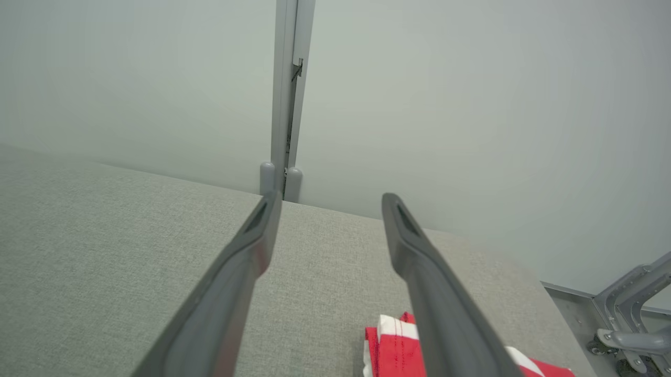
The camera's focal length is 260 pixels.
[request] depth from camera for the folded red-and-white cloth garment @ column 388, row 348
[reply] About 192 mm
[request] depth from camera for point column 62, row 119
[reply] About 665 mm
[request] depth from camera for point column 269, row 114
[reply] About 596 mm
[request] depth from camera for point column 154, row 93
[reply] About 594 mm
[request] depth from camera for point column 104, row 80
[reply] About 586 mm
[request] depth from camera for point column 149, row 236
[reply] About 290 mm
